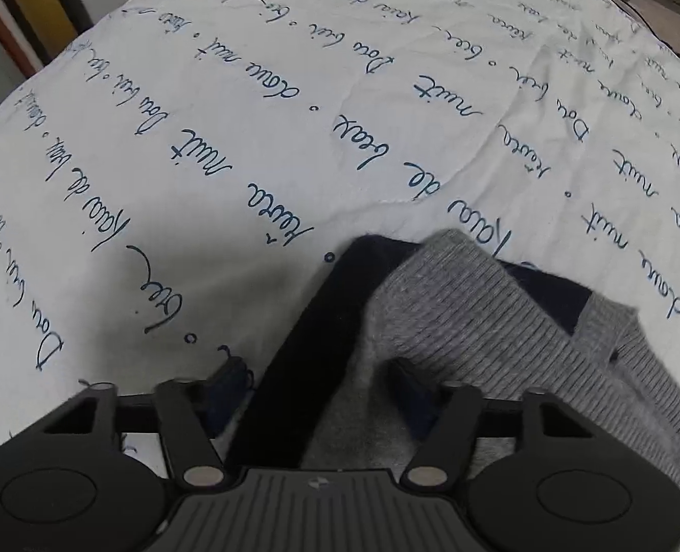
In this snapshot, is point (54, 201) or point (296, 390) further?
point (54, 201)

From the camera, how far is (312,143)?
7.88 inches

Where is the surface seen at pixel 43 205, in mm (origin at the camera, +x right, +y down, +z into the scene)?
(-189, -46, 186)

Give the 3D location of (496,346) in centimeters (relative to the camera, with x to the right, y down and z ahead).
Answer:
(5.9, 2.6, 13.4)

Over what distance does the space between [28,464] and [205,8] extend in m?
0.332

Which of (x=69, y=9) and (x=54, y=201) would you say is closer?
(x=54, y=201)

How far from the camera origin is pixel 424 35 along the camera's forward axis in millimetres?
239

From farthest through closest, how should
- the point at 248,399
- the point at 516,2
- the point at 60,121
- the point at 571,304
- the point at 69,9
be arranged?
the point at 69,9
the point at 516,2
the point at 60,121
the point at 571,304
the point at 248,399

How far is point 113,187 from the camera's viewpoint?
0.190 metres

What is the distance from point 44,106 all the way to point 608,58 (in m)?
0.497

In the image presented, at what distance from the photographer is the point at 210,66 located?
0.732ft

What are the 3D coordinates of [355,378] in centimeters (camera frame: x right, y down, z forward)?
(0.6, 3.5, 12.6)

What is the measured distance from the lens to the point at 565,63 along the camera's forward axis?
0.765 feet

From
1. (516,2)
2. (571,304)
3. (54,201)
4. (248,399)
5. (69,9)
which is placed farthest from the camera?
(69,9)

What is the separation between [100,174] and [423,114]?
19.9cm

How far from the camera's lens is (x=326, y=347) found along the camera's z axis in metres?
0.132

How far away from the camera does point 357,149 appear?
0.653ft

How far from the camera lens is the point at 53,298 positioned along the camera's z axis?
0.547 feet

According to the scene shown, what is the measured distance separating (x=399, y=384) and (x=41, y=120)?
0.315 m

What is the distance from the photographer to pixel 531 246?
181 mm

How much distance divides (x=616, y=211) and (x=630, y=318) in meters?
0.071

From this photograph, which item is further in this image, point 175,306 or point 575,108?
point 575,108

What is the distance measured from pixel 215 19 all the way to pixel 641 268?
35.0 cm
